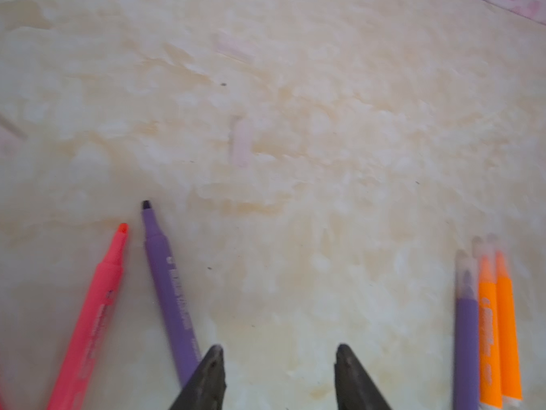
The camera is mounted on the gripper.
The depth of the point at [365, 54] is 0.306 meters.
The estimated depth of the point at [5, 376] from the camera is 0.151 meters.
Looking through the camera, the point at [97, 94] is about 0.210 meters away.
The point at [229, 323] is at a depth of 0.188 meters.
In this image, the depth of the point at [436, 117] is roughly 0.308 meters.
The point at [506, 235] lies at roughly 0.286 meters from the camera.
The point at [5, 376] and the point at [229, 323] are 0.123 meters apart.
